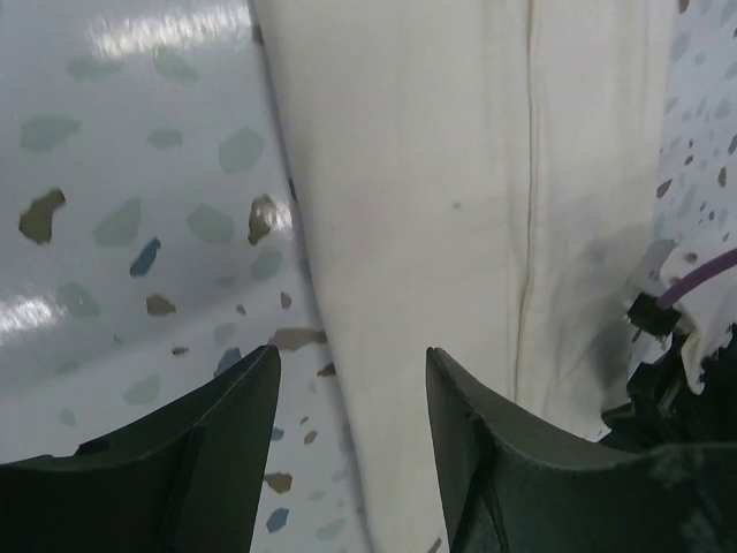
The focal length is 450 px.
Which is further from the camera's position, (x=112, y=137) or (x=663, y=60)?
(x=663, y=60)

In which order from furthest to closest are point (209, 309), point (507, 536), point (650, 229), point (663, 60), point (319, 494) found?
point (650, 229)
point (663, 60)
point (319, 494)
point (209, 309)
point (507, 536)

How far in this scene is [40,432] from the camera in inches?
6.59

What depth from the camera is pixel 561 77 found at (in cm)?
23.8

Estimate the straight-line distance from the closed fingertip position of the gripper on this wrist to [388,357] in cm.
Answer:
9.5

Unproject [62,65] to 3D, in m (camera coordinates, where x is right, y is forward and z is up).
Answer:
(-0.097, 0.137, 0.066)

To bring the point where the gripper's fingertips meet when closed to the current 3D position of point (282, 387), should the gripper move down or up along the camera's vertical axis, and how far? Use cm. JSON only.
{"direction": "down", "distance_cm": 2.7}

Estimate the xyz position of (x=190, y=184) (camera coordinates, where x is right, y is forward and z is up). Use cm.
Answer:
(-6.9, 16.6, 3.5)

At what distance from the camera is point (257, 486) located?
0.117 meters

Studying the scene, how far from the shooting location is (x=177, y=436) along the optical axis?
3.00 inches

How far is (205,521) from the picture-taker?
0.265ft

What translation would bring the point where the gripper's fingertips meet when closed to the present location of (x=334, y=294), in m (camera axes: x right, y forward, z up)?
(-0.011, 0.063, 0.018)

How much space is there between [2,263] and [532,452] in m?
0.169

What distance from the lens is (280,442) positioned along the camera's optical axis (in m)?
0.225

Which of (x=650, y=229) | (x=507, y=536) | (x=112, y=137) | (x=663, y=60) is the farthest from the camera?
(x=650, y=229)

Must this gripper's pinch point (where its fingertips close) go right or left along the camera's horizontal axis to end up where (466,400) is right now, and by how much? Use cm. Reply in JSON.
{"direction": "right", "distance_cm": 2.8}

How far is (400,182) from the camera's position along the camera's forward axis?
20.8 cm

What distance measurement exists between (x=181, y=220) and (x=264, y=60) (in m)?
0.067

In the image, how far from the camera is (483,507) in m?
0.075

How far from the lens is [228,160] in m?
0.170

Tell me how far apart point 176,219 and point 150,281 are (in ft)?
0.085

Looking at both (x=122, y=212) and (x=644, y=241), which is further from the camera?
(x=644, y=241)

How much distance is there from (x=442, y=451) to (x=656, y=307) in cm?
19.5

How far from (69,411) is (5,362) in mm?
29

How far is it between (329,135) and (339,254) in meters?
0.052

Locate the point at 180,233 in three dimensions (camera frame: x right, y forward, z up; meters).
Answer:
(-0.074, 0.170, 0.018)

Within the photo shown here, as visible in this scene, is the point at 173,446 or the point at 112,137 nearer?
the point at 173,446
